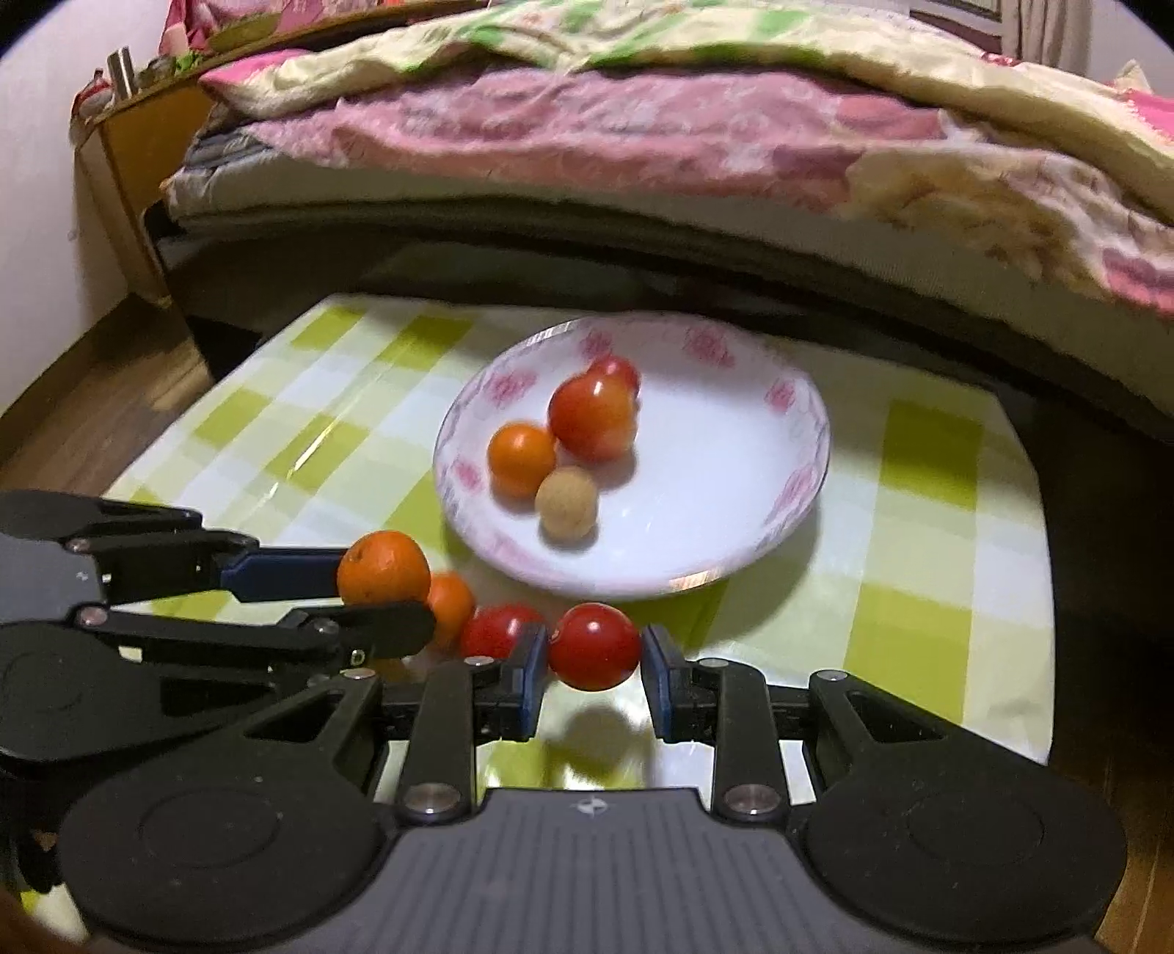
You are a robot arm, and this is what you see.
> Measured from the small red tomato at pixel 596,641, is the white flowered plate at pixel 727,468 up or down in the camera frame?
up
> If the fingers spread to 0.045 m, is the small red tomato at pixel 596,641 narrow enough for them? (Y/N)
Y
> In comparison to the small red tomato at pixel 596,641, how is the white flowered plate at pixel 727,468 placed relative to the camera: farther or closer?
farther
